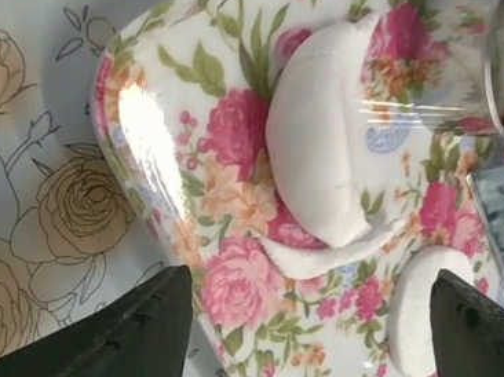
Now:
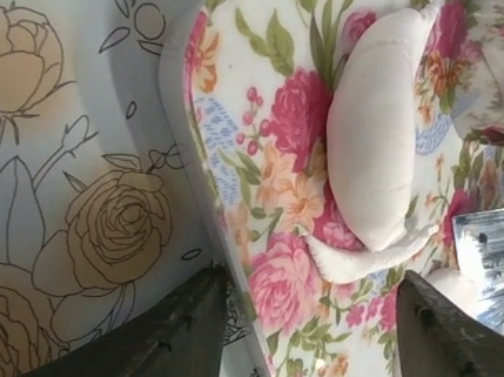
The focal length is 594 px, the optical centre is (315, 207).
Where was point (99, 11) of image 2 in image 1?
[54, 26]
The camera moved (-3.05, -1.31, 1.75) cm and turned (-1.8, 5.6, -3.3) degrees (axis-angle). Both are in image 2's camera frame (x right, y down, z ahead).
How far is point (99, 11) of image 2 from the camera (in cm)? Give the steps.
Same point in image 1: (54, 26)
Lens distortion: small
Without the rotation = (54, 26) rotated by (1.8, -5.6, 3.3) degrees = (-10, -22)
Disparity in x = -10 - 99 = -109 px
Pixels from centre = -10 - 315 = -325 px
Depth = (focal length · move right - pixels from centre · move ahead) / disparity = (594 · (-3.05) - (-325) · 1.75) / (-109) = (-1811.7 - (-568.75)) / (-109) = -1242.95 / (-109) = 11.4 cm
